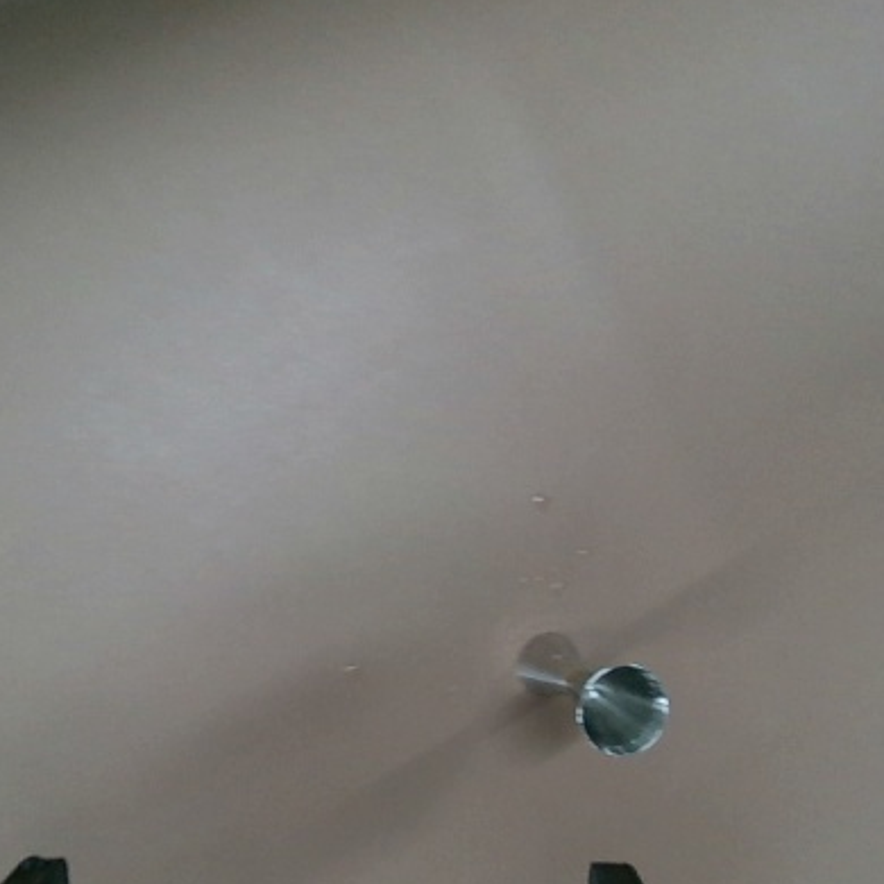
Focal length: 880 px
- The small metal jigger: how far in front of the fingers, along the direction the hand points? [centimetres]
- Roughly 30.1 cm ahead of the tips.
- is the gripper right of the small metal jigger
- No.
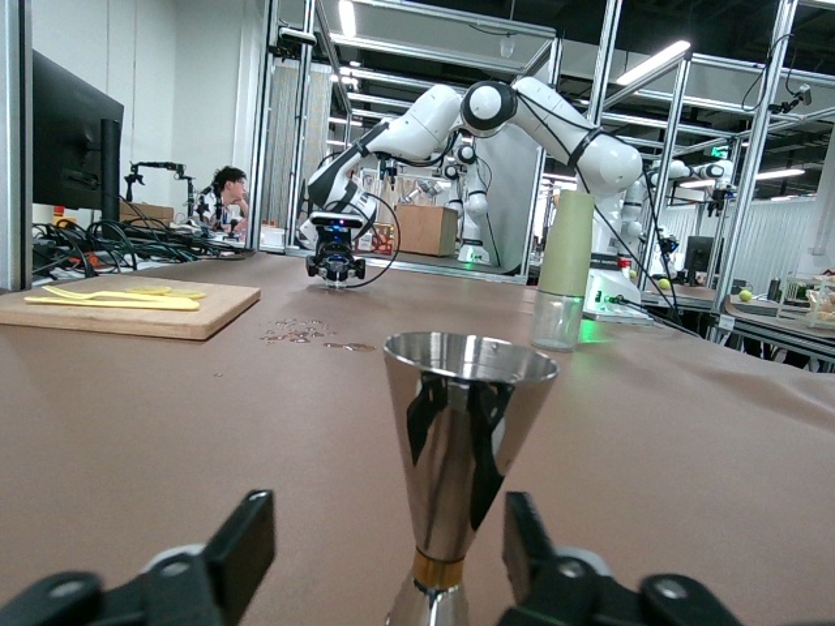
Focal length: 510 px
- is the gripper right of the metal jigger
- No.
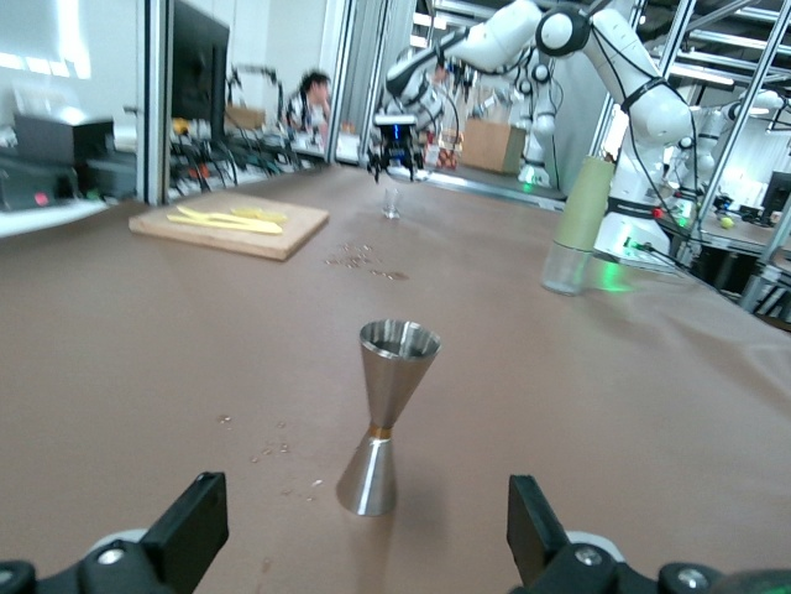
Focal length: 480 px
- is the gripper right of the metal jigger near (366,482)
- Yes.
